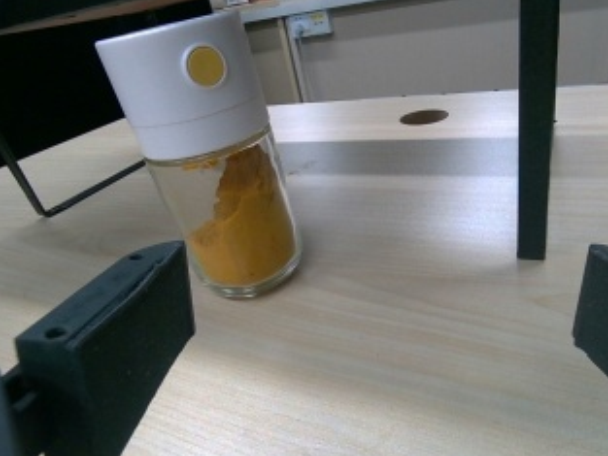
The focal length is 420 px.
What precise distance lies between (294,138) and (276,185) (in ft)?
0.688

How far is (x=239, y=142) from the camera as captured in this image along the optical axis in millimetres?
167

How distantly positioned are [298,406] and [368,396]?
0.92 inches

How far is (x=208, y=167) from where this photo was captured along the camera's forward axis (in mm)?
167

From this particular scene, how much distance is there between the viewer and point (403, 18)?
133.8 centimetres

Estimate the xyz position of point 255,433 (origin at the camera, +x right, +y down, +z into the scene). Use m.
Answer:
(-0.015, 0.065, 0.135)

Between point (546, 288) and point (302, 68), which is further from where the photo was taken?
point (302, 68)

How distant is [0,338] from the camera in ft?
0.697

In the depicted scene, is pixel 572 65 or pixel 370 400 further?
pixel 572 65

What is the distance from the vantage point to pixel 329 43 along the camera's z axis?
1.484 m

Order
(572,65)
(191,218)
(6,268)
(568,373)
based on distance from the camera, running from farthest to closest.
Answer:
(572,65), (6,268), (191,218), (568,373)

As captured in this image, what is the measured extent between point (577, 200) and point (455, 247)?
0.075 m

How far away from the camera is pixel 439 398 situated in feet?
0.427

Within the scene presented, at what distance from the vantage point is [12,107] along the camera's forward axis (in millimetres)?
1063

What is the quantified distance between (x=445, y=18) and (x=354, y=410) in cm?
142.5

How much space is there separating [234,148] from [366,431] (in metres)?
0.111

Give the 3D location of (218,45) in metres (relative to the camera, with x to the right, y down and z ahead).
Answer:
(-0.030, -0.064, 0.152)

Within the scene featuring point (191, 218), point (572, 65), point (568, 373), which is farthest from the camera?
point (572, 65)

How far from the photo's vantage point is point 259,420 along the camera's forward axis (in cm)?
14.0

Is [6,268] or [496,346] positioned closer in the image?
[496,346]

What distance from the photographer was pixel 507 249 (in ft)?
0.612

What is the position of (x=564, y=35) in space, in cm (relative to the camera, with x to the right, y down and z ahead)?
(77.2, -57.2, 118.4)

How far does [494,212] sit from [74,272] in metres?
0.237
